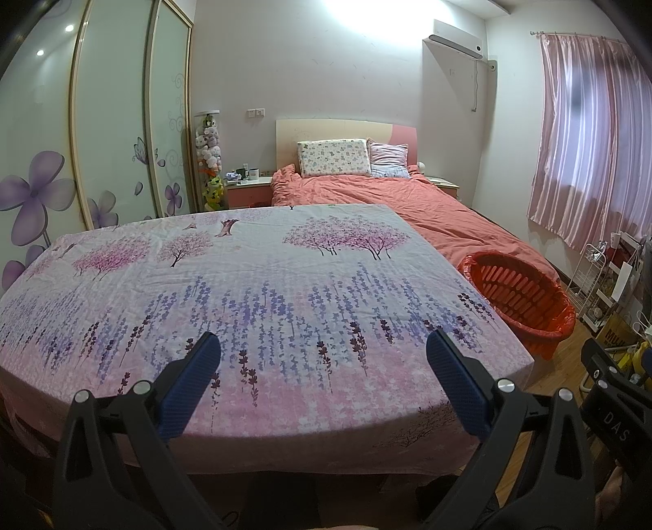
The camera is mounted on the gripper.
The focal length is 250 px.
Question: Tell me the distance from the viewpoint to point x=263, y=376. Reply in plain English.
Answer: Relative to the camera, point x=263, y=376 sits at a depth of 23 cm.

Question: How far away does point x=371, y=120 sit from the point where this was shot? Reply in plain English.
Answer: The camera is separated from point x=371, y=120 by 221 cm.

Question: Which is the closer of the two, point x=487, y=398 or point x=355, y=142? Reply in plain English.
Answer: In the comparison between point x=487, y=398 and point x=355, y=142, the closer to the camera is point x=487, y=398.

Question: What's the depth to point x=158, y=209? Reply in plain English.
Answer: Point x=158, y=209 has a depth from the camera of 148 cm.

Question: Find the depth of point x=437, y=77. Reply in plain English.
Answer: The distance between the lens and point x=437, y=77 is 201 cm.

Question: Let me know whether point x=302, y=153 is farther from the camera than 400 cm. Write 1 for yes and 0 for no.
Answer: 0

